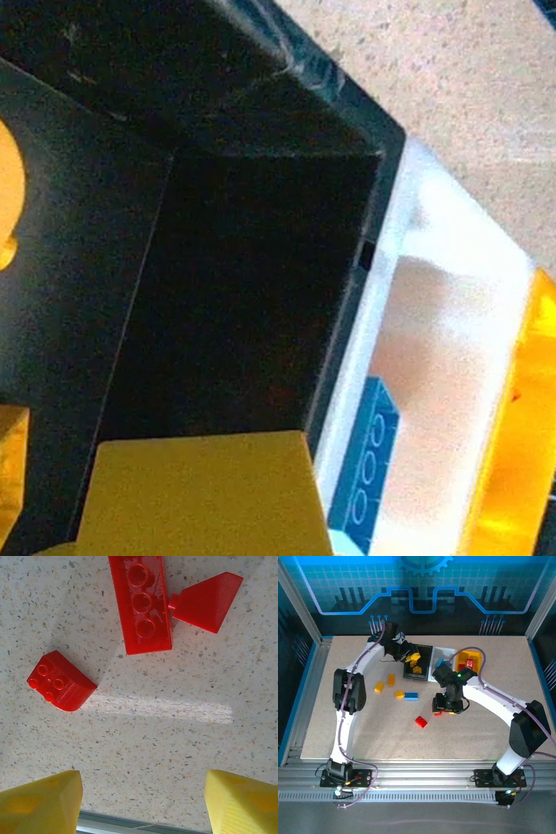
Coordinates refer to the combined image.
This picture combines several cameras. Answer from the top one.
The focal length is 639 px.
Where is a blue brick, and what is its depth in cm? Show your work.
Pixel: (368, 455)
Edge pixels: (347, 537), (383, 383)
Apparent size = √((383 − 347)² + (537 − 383)²) = 158 px
True size ≈ 6.2 cm
Depth = focal length × true size / apparent size = 639 × 6.2 / 158 = 25.1 cm
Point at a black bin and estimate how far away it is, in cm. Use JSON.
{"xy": [234, 259], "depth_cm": 18.3}
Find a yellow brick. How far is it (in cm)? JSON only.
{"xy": [202, 537], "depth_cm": 7.8}
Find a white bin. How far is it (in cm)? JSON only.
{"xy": [447, 340], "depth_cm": 26.0}
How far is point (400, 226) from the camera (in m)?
0.171
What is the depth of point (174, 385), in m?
0.191
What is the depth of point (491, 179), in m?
0.391
